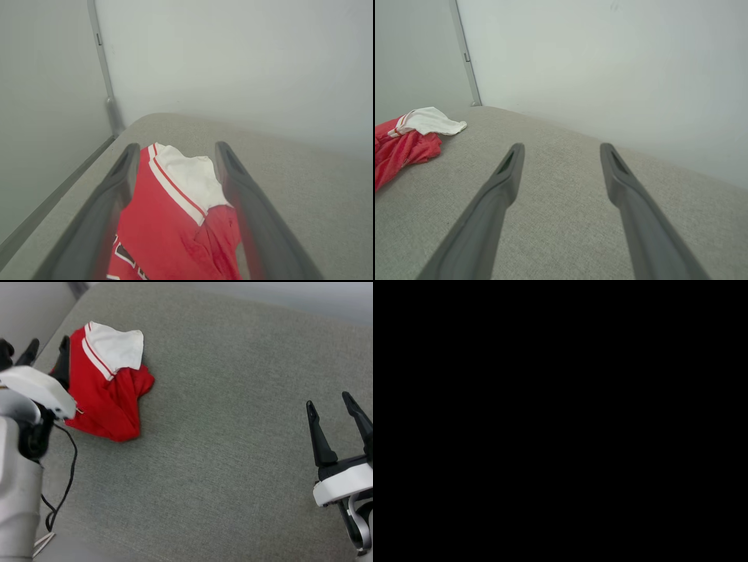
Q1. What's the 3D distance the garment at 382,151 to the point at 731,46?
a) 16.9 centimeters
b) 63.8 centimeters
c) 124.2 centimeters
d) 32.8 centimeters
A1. b

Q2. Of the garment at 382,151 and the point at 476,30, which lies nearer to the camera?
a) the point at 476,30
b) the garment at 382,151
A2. b

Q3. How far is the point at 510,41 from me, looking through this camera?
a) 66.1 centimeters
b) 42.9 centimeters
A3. a

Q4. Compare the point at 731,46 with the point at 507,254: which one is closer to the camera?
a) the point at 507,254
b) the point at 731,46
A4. a

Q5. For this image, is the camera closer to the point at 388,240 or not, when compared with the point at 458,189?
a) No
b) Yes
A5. b

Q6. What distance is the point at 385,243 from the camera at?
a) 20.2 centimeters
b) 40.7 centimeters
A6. a

